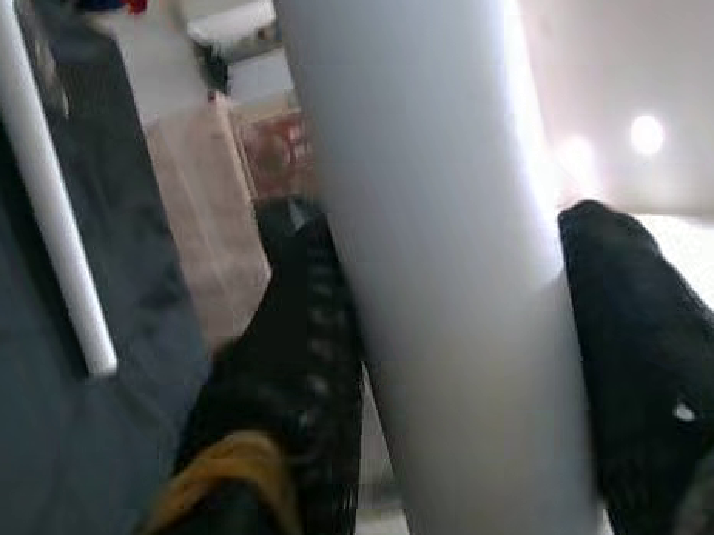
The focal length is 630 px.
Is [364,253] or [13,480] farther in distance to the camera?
[13,480]

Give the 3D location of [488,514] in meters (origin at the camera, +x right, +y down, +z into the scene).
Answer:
(0.016, 0.029, 0.075)

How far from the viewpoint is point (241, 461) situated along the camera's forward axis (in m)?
0.08

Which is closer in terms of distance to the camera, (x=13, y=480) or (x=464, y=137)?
(x=464, y=137)

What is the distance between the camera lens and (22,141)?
1.850 feet

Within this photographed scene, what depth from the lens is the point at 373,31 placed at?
0.07 meters

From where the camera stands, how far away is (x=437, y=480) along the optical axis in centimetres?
7.7

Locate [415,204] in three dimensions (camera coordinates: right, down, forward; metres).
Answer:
(0.007, -0.007, 0.069)

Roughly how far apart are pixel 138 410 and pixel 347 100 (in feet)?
2.16

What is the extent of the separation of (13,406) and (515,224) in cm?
51.8

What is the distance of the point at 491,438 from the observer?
2.84 inches

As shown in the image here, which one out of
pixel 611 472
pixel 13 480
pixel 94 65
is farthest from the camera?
pixel 94 65

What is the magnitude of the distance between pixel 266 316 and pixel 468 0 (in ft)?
0.13

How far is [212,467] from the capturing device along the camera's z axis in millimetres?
76

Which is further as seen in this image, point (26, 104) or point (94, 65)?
point (94, 65)

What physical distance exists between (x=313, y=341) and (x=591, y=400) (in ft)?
0.11

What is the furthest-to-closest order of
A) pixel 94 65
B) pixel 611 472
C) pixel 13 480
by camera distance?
pixel 94 65 > pixel 13 480 > pixel 611 472

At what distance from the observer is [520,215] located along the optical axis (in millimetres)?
69

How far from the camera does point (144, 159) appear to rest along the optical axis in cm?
85.8

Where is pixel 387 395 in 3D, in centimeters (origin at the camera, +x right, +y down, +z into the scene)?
(0.4, 1.6, 7.8)

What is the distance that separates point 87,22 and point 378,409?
34.19 inches

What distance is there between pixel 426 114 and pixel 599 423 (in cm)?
3.9

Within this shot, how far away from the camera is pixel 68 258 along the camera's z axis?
0.58 m
